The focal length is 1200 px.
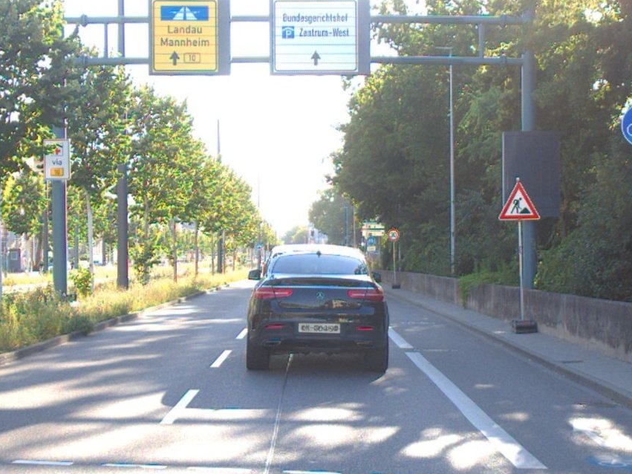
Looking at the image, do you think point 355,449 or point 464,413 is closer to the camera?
point 355,449

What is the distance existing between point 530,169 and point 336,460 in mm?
19277

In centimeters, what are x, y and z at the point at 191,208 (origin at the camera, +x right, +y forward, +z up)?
(-544, 5251, 118)

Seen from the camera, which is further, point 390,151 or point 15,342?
point 390,151

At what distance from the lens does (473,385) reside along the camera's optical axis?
50.8 ft

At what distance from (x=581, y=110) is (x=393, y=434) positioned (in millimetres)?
16083

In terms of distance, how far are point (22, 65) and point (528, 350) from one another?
1050 centimetres

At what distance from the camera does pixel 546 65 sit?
26058mm

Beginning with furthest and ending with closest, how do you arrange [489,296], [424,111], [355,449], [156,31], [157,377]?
[424,111], [489,296], [156,31], [157,377], [355,449]

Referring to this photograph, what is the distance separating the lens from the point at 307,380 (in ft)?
52.0

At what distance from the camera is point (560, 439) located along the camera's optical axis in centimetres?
1092

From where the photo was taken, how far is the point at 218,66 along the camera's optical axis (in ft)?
91.2

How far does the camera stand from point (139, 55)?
27.9m

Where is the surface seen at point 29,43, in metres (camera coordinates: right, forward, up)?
(-5.27, 22.18, 3.39)

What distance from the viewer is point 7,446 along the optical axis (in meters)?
10.2

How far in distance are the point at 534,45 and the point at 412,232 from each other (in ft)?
124

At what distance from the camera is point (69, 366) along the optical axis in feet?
57.6

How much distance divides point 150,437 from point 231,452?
3.60ft

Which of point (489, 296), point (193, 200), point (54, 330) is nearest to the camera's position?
point (54, 330)

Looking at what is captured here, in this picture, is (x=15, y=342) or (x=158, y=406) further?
(x=15, y=342)

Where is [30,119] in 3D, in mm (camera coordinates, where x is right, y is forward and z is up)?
(-5316, 22431, 2066)

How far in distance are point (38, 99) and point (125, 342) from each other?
4603 millimetres

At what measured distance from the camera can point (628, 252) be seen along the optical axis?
72.4 ft
